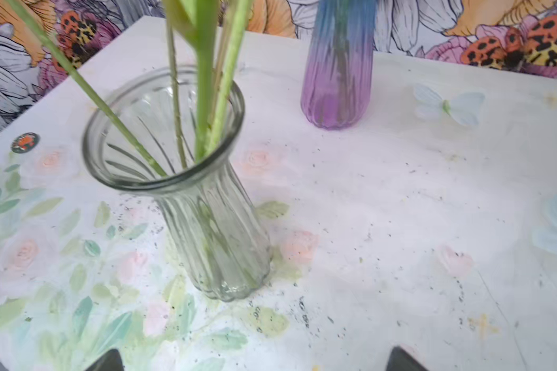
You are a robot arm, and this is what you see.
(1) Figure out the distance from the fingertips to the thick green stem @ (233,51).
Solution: 5.7 in.
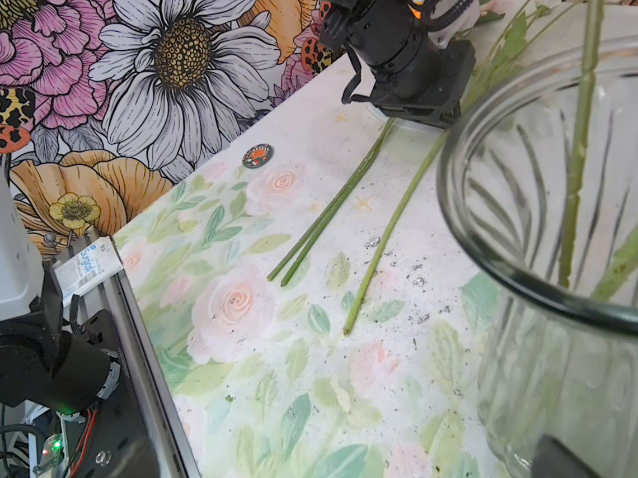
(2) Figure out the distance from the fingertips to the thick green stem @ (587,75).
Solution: 5.2 in.
